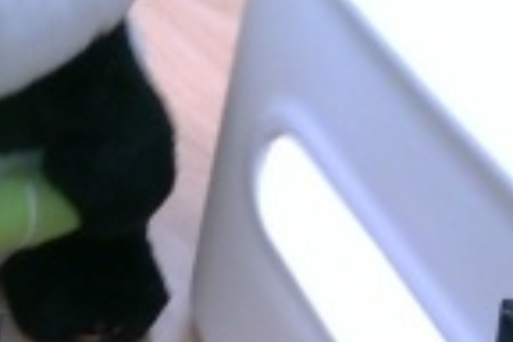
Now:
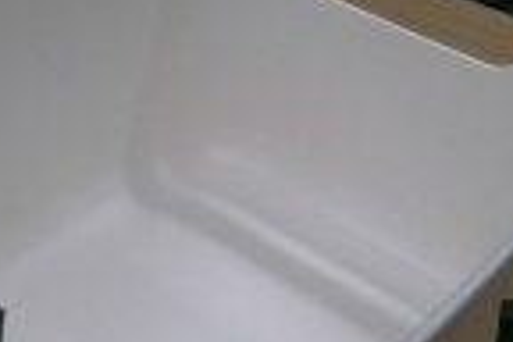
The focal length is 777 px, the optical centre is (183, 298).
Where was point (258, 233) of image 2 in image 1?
hidden
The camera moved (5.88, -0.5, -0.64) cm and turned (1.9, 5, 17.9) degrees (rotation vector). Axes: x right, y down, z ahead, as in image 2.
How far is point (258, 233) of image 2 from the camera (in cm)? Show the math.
Same point in image 1: hidden, so can't triangulate
Depth ~ 31.7 cm
